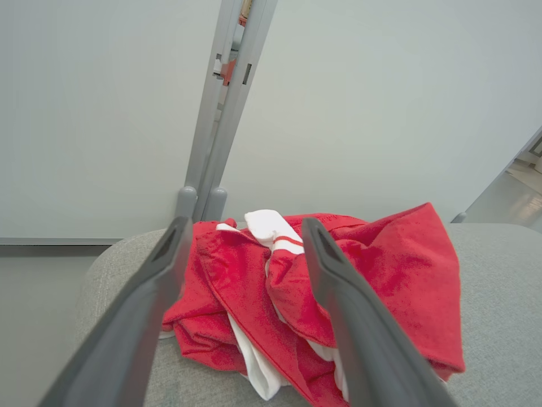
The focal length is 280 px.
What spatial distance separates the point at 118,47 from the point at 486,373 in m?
0.602

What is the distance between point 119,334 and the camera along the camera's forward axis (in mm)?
59

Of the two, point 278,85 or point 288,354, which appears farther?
point 278,85

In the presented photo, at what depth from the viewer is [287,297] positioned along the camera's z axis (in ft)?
0.562

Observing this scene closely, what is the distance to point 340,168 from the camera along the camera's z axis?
2.346 feet

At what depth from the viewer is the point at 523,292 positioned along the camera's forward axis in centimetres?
43.8

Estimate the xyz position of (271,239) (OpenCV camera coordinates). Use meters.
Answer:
(0.000, 0.027, 0.206)

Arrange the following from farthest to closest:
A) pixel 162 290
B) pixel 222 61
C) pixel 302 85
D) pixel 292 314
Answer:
pixel 302 85 > pixel 222 61 > pixel 292 314 > pixel 162 290

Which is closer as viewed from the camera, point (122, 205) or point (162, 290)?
point (162, 290)

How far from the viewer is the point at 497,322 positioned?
0.355m

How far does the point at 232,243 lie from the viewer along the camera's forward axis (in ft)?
0.675

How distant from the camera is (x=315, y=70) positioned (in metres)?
0.533

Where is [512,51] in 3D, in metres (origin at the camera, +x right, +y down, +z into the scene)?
(0.560, -0.353, 0.675)

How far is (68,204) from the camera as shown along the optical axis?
50.2 centimetres

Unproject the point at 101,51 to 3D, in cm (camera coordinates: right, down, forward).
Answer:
(-25.3, -22.8, 38.0)

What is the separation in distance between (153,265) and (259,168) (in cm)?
55.6

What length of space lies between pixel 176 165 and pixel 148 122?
104 millimetres

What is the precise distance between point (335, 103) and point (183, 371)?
55.4 cm

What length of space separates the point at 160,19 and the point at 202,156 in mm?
246

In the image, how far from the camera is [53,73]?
37.0 cm

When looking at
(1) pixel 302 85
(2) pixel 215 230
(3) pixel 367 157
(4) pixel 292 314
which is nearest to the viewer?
(4) pixel 292 314

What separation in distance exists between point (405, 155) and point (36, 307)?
91.9cm
